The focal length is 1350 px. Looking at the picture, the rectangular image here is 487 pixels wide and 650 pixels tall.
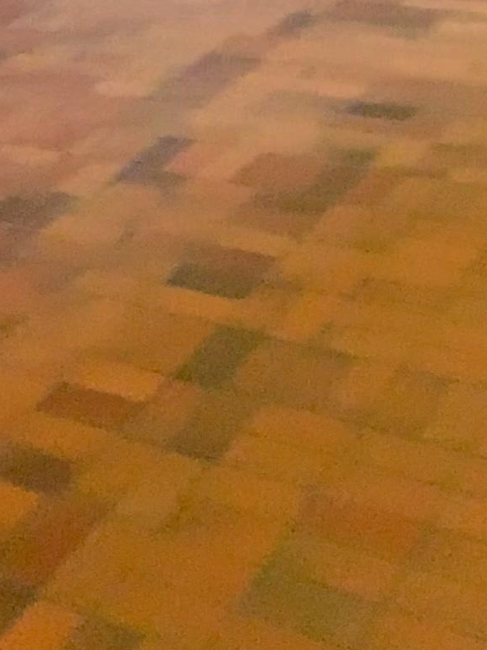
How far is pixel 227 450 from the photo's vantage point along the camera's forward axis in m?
2.53

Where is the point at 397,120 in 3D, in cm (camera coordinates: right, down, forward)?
(43, -56, 370)

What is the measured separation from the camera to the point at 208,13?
4.54 meters

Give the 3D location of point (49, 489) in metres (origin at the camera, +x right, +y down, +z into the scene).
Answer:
(-0.35, 0.29, 2.46)

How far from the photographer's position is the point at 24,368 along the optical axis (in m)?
2.79

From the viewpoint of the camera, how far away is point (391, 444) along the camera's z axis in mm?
2520

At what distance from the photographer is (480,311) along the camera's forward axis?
9.44 feet

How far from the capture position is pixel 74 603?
2.22 metres

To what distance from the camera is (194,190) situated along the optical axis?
11.2 ft

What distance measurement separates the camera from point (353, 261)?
3.08 metres

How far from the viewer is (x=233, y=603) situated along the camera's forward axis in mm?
2197

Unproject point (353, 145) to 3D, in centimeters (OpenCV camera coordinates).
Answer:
(30, -47, 358)
